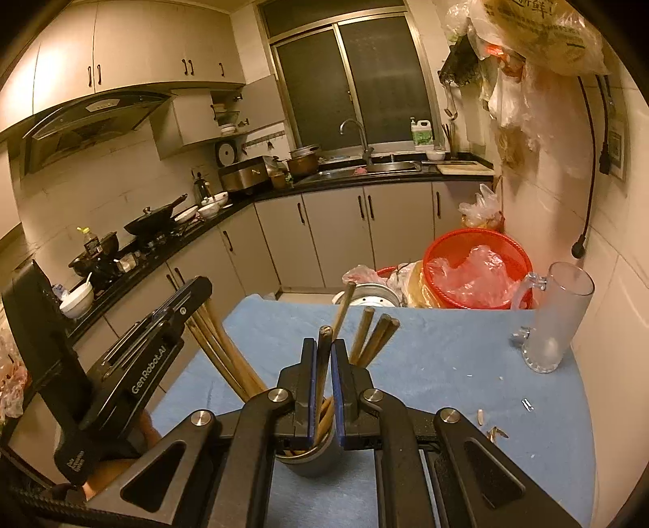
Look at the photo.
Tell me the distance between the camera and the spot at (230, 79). 1.34 metres
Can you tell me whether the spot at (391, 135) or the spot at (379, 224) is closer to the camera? the spot at (379, 224)
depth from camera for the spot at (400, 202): 1.22 metres
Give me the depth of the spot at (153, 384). 0.10 metres
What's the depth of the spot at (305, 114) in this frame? 1.66 metres
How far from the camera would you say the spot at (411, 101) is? 1.36 metres
